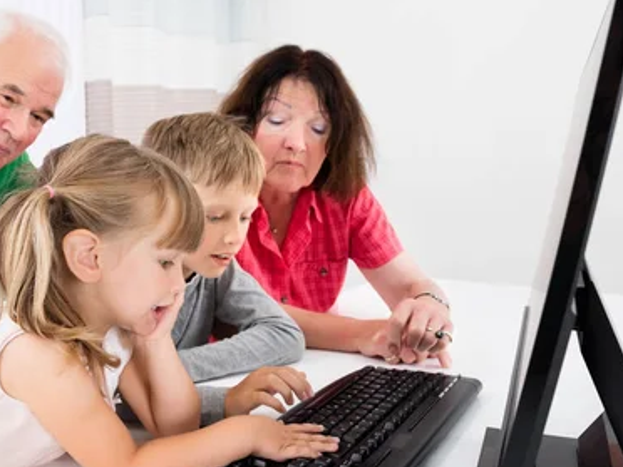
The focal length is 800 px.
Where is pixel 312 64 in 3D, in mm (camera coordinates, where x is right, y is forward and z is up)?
(0, 1522, 319)

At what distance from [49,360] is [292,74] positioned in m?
0.95

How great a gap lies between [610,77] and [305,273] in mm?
1174

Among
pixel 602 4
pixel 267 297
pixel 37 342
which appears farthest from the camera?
pixel 602 4

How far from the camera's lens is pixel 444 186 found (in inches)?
110

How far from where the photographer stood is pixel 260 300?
45.8 inches

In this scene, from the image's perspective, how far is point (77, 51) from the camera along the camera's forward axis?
2.12 metres

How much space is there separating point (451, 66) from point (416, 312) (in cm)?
176

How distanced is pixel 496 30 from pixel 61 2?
4.62ft

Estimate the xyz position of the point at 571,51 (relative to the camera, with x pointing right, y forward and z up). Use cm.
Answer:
(82, 263, 58)

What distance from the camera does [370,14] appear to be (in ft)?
9.24

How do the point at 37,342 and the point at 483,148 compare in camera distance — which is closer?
the point at 37,342

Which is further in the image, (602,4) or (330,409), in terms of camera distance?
(602,4)

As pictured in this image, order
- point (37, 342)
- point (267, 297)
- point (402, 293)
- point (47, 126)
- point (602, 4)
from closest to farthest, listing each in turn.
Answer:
1. point (37, 342)
2. point (267, 297)
3. point (402, 293)
4. point (47, 126)
5. point (602, 4)

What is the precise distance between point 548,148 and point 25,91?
193 centimetres

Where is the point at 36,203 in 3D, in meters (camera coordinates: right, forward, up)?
(-0.26, 0.73, 0.03)

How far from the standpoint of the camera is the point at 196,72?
2.50m

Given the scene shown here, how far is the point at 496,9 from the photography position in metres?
2.68

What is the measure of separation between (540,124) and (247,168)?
5.82ft

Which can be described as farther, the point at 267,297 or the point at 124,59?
the point at 124,59

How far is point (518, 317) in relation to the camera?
144cm

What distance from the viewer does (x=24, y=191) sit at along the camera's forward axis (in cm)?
79

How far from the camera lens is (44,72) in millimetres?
1155
